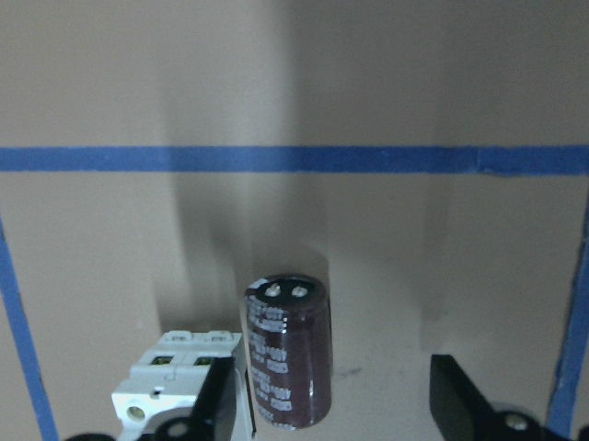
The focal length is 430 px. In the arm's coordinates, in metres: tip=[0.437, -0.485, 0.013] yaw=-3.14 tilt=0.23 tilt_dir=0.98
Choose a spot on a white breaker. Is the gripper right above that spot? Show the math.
White breaker: pixel (174, 387)
Spot straight below the gripper: (331, 354)
Error right in the picture ≈ -0.058 m
Error up in the picture ≈ -0.003 m
Picture right, in the arm's axes = (cos(yaw), sin(yaw)) = (cos(-3.14), sin(-3.14)) = (-1.000, -0.002)
Picture up, in the arm's axes = (-sin(yaw), cos(yaw)) = (0.002, -1.000)
Move = error right × picture right + error up × picture up = -0.058 × (-1.000, -0.002) + (-0.003) × (0.002, -1.000) = (0.058, 0.003) m
Target = tip + move = (0.437, -0.485) + (0.058, 0.003) = (0.495, -0.482) m
Length of the move = √(0.058² + 0.003²) = 0.058 m
Lined up (within 0.02 m)? 0.058 ≥ 0.02, so no
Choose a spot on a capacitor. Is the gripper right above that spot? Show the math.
Capacitor: pixel (286, 354)
Spot straight below the gripper: (331, 354)
Error right in the picture ≈ -0.017 m
Error up in the picture ≈ 0.007 m
Picture right, in the arm's axes = (cos(yaw), sin(yaw)) = (cos(-3.14), sin(-3.14)) = (-1.000, -0.002)
Picture up, in the arm's axes = (-sin(yaw), cos(yaw)) = (0.002, -1.000)
Move = error right × picture right + error up × picture up = -0.017 × (-1.000, -0.002) + 0.007 × (0.002, -1.000) = (0.017, -0.007) m
Target = tip + move = (0.437, -0.485) + (0.017, -0.007) = (0.454, -0.492) m
Length of the move = √(0.017² + (-0.007)²) = 0.018 m
Lined up (within 0.02 m)? 0.018 < 0.02, so yes
